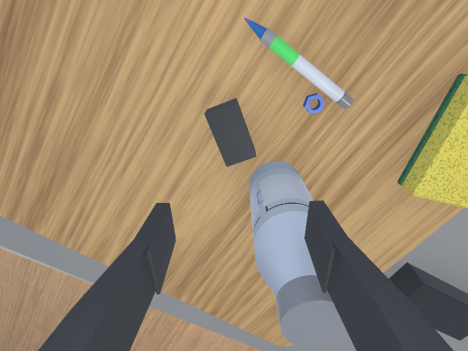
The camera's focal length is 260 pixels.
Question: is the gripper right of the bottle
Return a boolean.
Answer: False

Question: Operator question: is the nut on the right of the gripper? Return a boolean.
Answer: True

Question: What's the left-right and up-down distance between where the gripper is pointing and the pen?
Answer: Right by 4.3 cm and up by 6.1 cm.

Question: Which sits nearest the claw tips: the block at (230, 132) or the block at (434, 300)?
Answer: The block at (230, 132).

